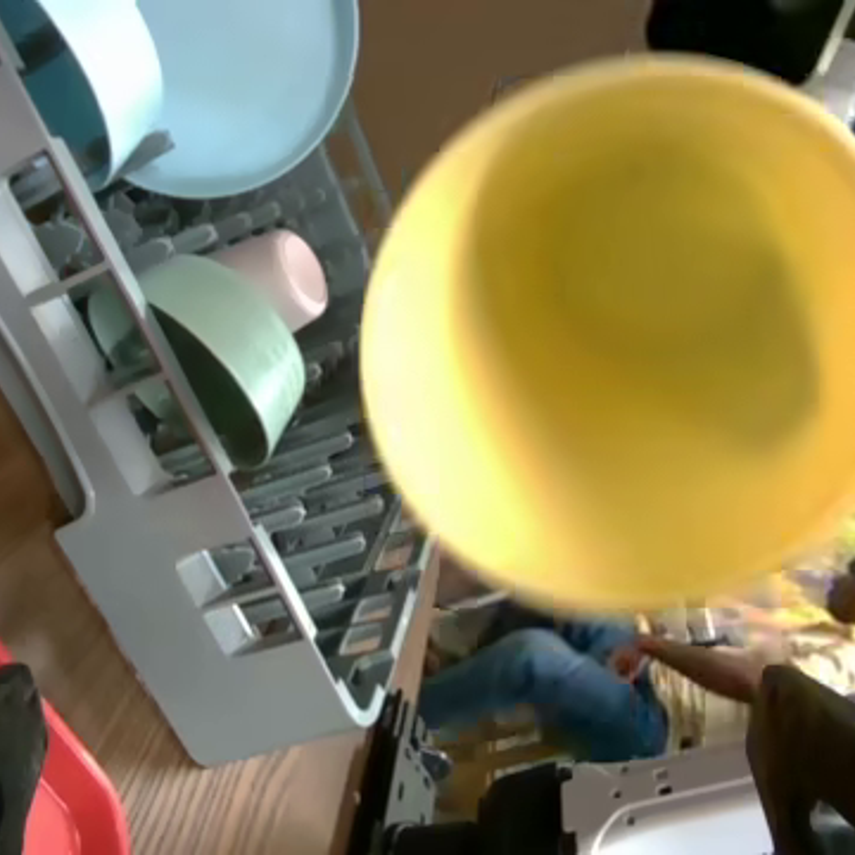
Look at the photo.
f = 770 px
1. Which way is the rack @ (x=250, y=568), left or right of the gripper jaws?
Left
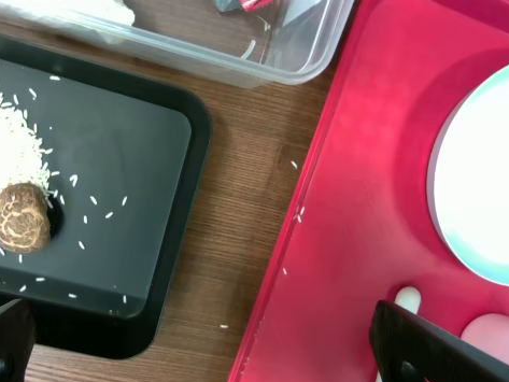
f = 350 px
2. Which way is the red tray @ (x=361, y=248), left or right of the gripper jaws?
Right
